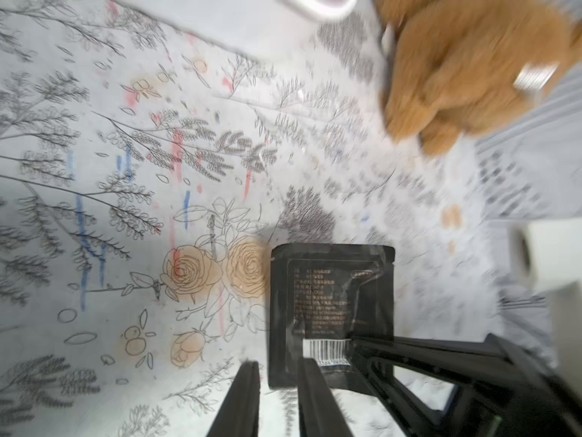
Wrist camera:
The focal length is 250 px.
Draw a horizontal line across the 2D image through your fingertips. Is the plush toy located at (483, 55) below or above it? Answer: above
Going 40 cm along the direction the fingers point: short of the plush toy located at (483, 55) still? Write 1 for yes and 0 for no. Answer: 0
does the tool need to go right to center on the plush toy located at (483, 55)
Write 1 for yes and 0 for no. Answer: 1
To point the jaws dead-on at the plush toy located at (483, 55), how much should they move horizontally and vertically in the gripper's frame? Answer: right: 18.5 cm, up: 11.4 cm
